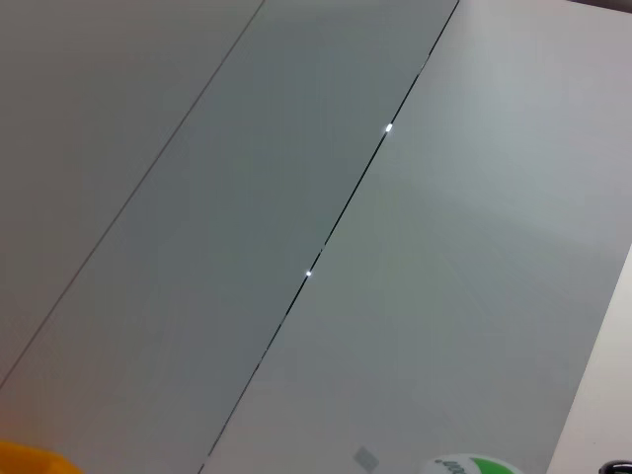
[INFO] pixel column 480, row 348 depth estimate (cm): 80.1
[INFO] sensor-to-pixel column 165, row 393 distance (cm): 69.1
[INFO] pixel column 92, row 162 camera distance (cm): 49.1
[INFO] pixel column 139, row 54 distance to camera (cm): 49.7
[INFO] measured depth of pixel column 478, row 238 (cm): 86.3
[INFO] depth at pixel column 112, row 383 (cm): 60.6
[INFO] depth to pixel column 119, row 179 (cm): 52.3
